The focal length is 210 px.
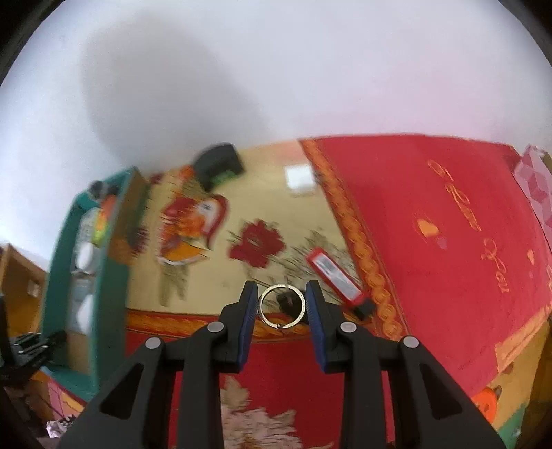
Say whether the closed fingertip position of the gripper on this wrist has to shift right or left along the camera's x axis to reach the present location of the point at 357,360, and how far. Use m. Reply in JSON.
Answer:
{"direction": "right", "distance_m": 0.024}

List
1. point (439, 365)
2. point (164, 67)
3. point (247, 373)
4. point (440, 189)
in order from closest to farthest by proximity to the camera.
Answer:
point (439, 365) → point (247, 373) → point (164, 67) → point (440, 189)

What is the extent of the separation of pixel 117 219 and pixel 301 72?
29.7 cm

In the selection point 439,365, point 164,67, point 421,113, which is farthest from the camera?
point 421,113

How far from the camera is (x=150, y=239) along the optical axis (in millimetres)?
241

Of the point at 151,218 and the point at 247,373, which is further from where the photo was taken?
the point at 151,218

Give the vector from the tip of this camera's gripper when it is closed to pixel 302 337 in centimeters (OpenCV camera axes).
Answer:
(1.7, 5.4, 3.5)

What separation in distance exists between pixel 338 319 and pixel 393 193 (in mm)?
202

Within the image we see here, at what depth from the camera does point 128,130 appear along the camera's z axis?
9.16 inches

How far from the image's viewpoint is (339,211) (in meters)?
0.225

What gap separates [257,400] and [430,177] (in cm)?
33.3

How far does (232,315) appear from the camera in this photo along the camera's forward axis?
0.284 feet

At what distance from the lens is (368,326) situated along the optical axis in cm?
16.0

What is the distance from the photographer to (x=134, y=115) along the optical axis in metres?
0.217

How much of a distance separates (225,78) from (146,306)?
28.8cm

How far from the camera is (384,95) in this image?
0.786 feet

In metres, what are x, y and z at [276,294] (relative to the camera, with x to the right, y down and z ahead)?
(-0.003, 0.057, 0.187)

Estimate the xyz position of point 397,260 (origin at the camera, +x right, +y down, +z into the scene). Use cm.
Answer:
(11.7, 2.9, 18.6)

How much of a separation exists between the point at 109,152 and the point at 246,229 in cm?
28.4

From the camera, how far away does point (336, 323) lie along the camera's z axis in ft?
0.264

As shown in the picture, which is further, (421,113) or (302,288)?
(421,113)

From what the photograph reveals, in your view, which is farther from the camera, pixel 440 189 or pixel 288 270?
pixel 440 189

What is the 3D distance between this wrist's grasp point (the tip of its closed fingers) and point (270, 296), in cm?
6.3

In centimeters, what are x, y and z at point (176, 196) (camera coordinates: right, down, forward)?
(-14.9, -5.0, 27.5)

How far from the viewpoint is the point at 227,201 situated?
10.02 inches

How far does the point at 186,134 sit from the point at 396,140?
32.5cm

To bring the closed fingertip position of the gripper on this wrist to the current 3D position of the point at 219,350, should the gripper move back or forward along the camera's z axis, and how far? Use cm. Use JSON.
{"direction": "back", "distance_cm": 6.2}
